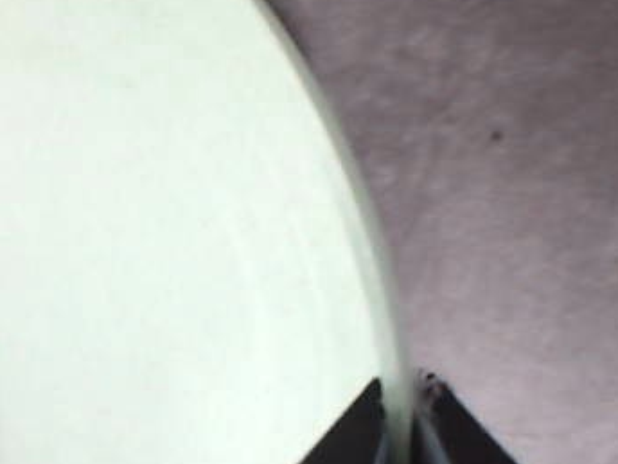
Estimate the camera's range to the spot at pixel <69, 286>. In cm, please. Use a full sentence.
Measured from the camera, the spot at pixel <69, 286> is 17.8 cm away.
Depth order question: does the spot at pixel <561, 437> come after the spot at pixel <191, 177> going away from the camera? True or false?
True.
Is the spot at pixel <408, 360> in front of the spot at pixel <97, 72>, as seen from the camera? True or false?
True.
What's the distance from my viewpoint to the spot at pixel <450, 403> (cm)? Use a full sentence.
Seen from the camera, the spot at pixel <450, 403> lies at a depth of 11.9 cm.
